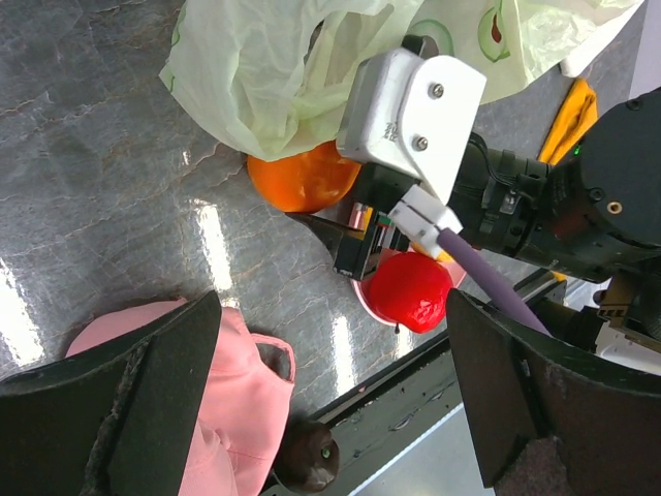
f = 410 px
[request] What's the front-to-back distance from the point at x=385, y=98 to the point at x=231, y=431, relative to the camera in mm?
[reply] 177 millimeters.
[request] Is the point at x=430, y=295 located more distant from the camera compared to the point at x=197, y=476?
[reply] Yes.
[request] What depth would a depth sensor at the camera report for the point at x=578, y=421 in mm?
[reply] 68 millimeters.
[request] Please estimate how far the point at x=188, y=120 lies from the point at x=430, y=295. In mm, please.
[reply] 239 millimeters.
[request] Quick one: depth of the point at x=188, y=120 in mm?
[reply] 265 millimeters.
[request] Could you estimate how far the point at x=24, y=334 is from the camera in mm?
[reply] 239 millimeters.
